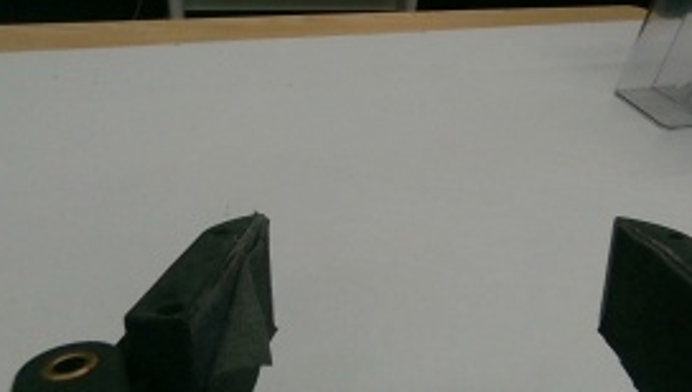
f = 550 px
Of the point at x=433, y=350 and the holder located at x=688, y=39, the shallower in depth is the point at x=433, y=350.
In camera coordinates, the point at x=268, y=143 has a depth of 311 millimetres.
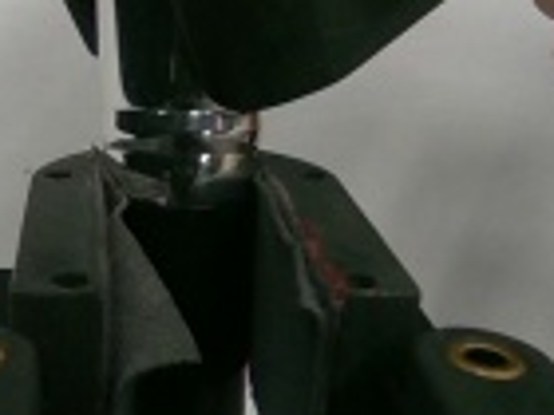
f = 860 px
Of the point at x=445, y=21 and the point at x=504, y=258, the shallower in depth is the point at x=504, y=258.
In camera coordinates, the point at x=37, y=373 has a depth of 67 millimetres.
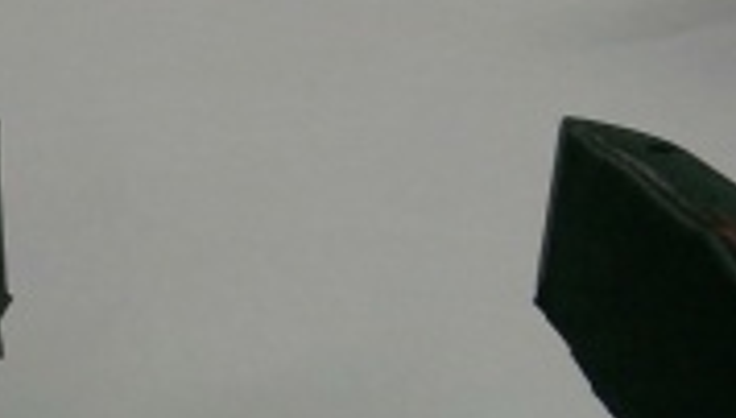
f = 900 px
Of the point at x=576, y=64 and the point at x=59, y=324, the shallower in depth is the point at x=59, y=324.
In camera coordinates, the point at x=270, y=126 has a depth of 261 millimetres.
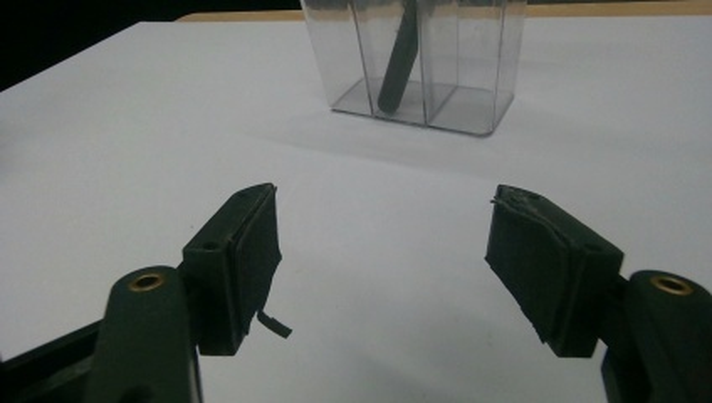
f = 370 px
In camera coordinates, the brush handle located at x=400, y=71 has a depth of 225 millimetres.
